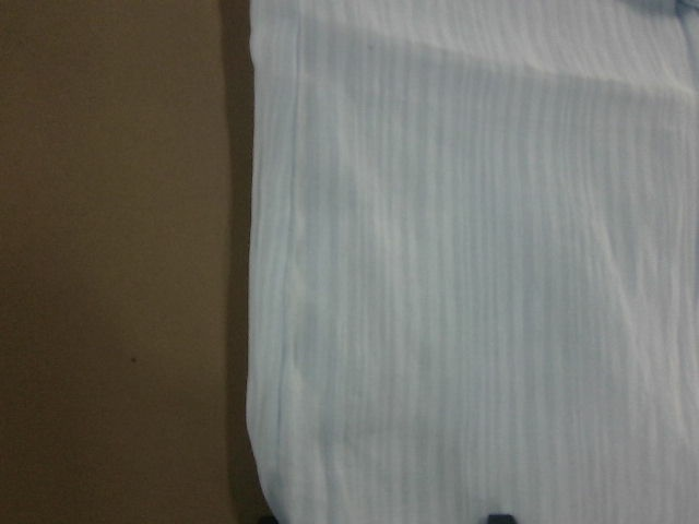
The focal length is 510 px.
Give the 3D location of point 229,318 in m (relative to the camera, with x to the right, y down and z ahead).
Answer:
(-0.035, 0.015, 0.147)

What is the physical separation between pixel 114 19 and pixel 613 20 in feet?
0.536

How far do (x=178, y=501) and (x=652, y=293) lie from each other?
16.5cm

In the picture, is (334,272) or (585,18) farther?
(585,18)

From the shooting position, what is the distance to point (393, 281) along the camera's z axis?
0.155 meters

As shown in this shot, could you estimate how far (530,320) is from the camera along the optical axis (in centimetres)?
16.4

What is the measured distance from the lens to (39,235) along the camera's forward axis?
0.452 ft

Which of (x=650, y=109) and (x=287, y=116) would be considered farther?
(x=650, y=109)

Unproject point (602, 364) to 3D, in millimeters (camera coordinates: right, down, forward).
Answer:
(83, 33, 168)

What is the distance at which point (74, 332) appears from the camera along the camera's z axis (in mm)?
139

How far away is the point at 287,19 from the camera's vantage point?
0.152m

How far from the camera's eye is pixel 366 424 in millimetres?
150

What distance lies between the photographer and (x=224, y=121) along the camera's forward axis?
14.9cm

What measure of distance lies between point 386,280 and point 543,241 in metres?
0.055

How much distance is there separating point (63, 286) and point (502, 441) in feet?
0.451

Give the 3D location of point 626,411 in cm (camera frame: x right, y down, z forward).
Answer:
(9.2, 4.9, 16.9)

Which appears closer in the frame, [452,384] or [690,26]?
[452,384]

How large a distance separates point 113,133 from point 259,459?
0.101 metres

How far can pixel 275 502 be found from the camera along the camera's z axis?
0.143 m

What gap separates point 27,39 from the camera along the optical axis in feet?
0.458

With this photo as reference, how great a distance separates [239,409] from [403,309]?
0.056m
